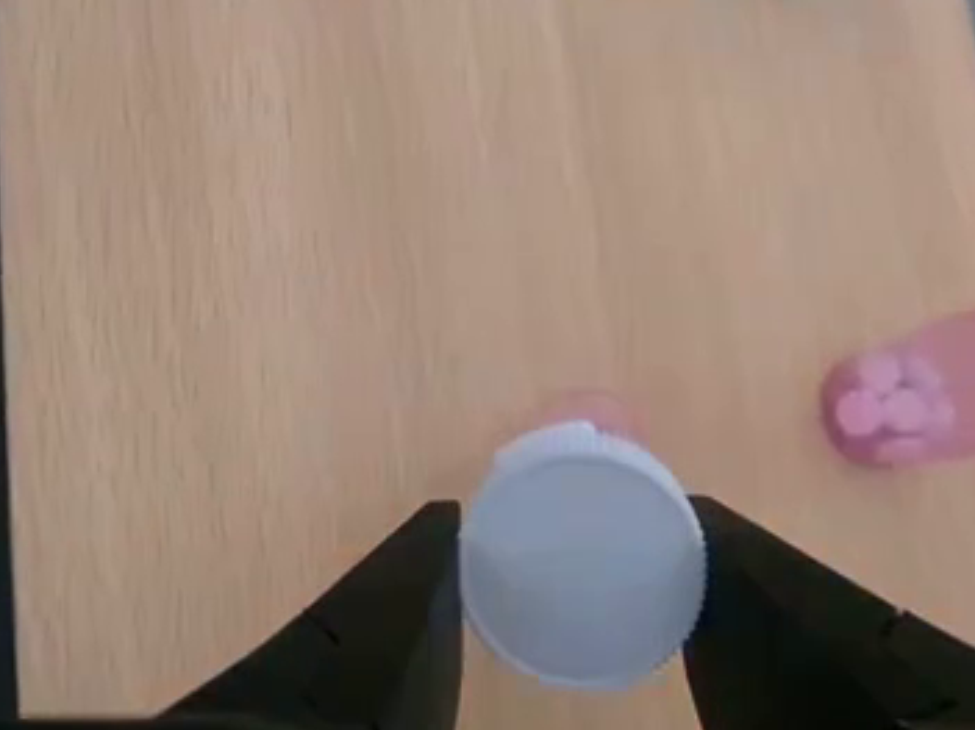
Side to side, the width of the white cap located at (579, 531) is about 0.026 m.
